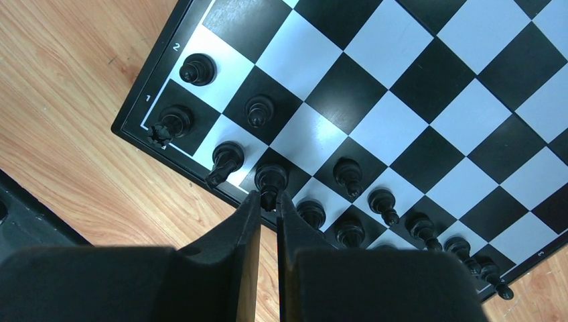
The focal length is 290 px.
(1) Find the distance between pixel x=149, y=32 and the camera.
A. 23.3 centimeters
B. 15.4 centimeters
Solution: B
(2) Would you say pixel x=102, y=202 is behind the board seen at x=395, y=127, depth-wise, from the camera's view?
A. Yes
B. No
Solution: A
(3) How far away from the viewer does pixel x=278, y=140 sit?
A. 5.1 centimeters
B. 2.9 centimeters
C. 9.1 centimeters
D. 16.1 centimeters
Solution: D
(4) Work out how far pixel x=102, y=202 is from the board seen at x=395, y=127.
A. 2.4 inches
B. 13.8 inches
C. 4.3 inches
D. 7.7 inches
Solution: D
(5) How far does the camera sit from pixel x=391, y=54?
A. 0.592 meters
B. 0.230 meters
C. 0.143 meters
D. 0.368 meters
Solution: C
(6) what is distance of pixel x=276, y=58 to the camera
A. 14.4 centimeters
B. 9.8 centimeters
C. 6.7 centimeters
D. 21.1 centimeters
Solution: A
